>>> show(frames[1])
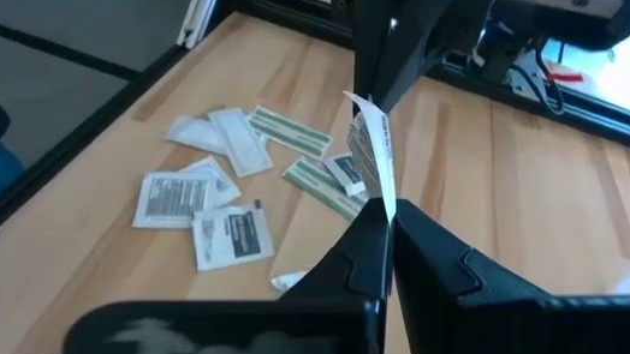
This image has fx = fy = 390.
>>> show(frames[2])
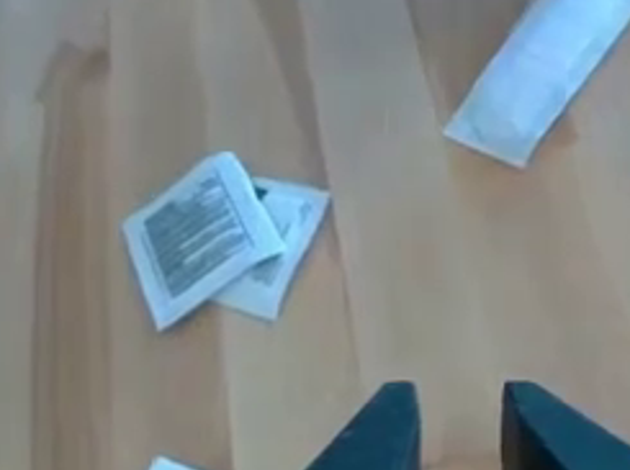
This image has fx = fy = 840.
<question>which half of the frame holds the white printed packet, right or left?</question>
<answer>left</answer>
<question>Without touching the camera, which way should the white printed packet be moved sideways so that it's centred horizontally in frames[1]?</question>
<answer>right</answer>
